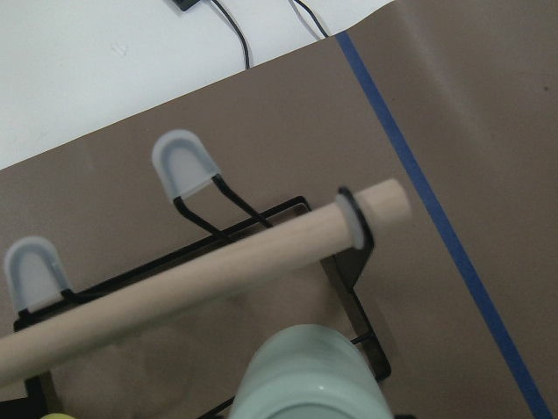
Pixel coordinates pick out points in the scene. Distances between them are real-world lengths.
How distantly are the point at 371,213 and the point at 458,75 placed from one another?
26.5 cm

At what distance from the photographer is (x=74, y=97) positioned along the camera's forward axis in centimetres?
45.0

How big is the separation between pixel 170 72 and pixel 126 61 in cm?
5.5

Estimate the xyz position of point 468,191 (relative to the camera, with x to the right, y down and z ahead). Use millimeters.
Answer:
(137, -13, 293)

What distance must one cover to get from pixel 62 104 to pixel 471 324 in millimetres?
450

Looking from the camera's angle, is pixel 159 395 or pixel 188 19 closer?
pixel 159 395

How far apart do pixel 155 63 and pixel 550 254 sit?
16.25 inches

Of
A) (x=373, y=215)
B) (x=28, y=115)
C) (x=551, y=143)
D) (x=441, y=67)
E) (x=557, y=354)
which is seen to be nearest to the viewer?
(x=373, y=215)

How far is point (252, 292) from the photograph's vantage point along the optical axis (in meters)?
0.29

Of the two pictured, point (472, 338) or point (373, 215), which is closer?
point (373, 215)

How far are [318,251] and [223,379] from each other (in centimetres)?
19.9

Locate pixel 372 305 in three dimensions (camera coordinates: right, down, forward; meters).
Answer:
(0.064, 0.065, 0.277)

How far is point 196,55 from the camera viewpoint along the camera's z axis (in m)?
0.45

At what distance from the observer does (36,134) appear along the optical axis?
1.446 feet

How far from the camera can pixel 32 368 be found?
0.359 feet

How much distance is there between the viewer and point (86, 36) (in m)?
0.47

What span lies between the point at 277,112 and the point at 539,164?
7.78 inches

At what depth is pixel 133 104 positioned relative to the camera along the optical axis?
438 mm

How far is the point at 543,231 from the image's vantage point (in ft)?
0.92

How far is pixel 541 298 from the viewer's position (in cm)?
26.8

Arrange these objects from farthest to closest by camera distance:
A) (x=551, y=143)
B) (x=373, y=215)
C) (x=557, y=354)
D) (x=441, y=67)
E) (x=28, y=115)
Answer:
(x=28, y=115) > (x=441, y=67) > (x=551, y=143) > (x=557, y=354) > (x=373, y=215)

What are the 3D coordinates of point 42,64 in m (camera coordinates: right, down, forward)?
(-0.271, -0.166, 0.467)

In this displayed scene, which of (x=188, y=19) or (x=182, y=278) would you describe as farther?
(x=188, y=19)
